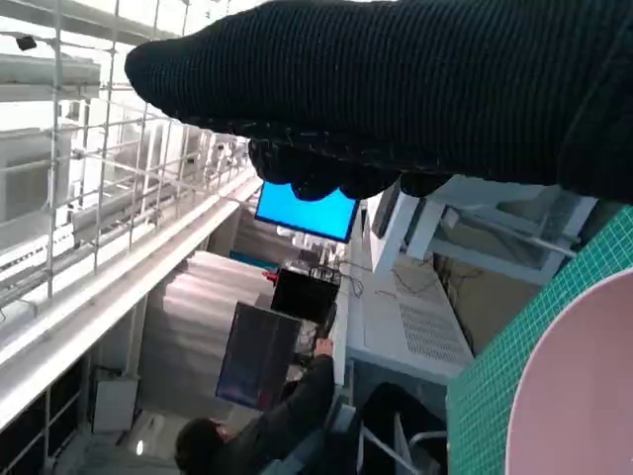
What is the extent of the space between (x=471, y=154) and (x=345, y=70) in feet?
0.078

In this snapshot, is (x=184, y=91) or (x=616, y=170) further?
(x=184, y=91)

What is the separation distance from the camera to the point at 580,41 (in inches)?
2.01

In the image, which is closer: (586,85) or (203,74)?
(586,85)

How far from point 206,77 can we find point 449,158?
4.5 centimetres

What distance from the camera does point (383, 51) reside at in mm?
61

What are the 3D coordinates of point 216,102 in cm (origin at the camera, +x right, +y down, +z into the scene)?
(-1.8, -2.5, 7.3)

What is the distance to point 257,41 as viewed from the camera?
0.067m

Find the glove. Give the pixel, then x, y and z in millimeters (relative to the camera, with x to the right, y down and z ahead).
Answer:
(416,89), at (15, -22, 60)

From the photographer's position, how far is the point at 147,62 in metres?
0.077

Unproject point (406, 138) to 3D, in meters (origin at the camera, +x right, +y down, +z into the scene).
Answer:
(0.015, -0.016, 0.064)

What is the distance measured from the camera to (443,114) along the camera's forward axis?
0.060 m

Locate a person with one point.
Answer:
(268, 426)

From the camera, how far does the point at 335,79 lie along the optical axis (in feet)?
0.208

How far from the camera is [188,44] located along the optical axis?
0.243 ft

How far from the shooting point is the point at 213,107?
74mm

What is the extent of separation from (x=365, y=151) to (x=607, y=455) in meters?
0.221
